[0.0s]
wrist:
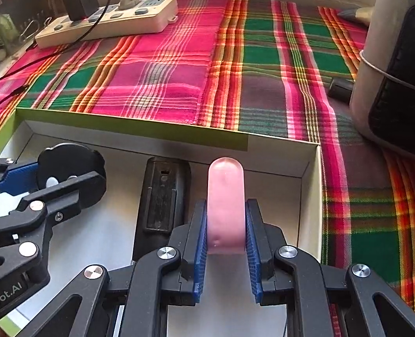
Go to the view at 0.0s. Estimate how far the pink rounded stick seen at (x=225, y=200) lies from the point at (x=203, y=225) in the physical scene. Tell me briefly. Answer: About 1.7 centimetres apart.
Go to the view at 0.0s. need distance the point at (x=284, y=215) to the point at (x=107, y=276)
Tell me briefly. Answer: Looks like 9.6 centimetres.
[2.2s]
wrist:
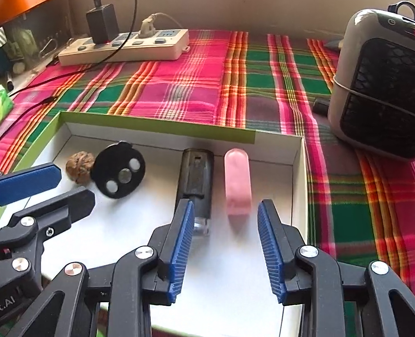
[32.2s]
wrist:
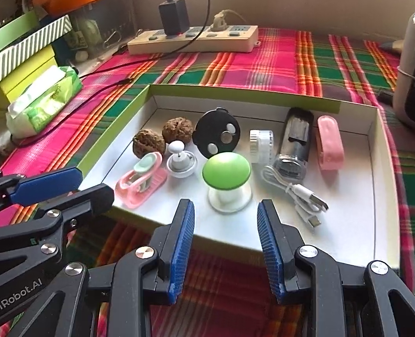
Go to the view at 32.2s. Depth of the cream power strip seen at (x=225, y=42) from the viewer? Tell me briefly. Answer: Roughly 35.0 centimetres from the viewpoint.
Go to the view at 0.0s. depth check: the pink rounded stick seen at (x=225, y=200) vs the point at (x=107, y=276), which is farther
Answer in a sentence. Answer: It would be the pink rounded stick seen at (x=225, y=200).
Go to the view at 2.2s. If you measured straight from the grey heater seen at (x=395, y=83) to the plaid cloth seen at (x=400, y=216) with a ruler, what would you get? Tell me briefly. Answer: About 11.2 centimetres, straight-line.
